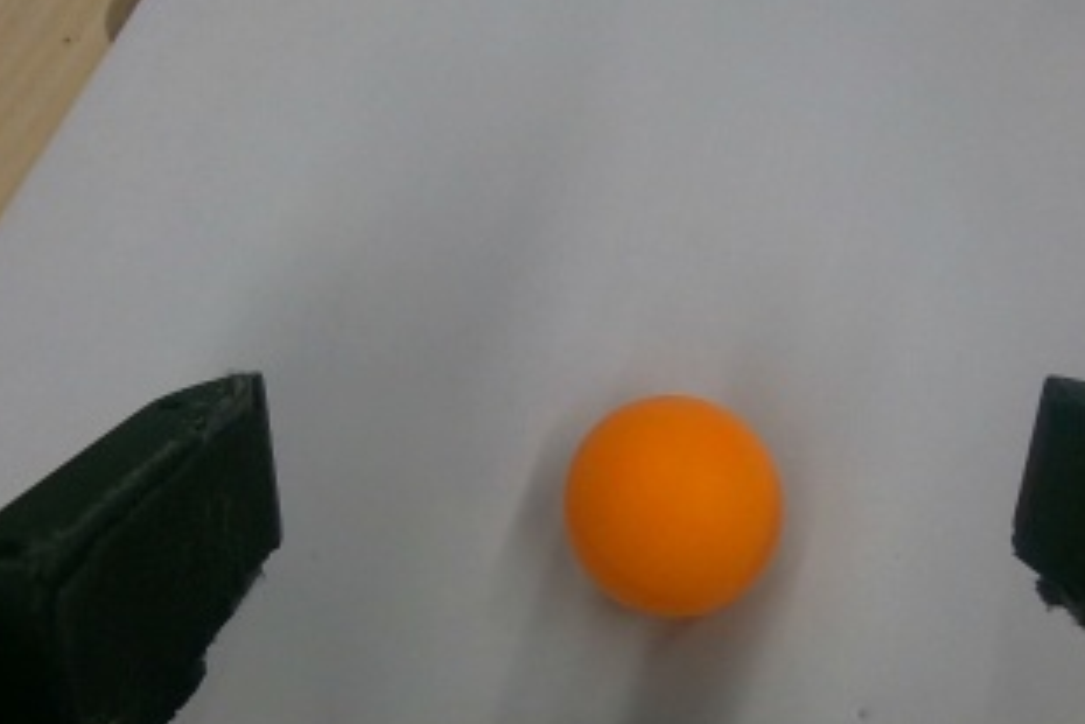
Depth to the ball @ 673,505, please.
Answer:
5.0 inches
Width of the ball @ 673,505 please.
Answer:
1.5 inches
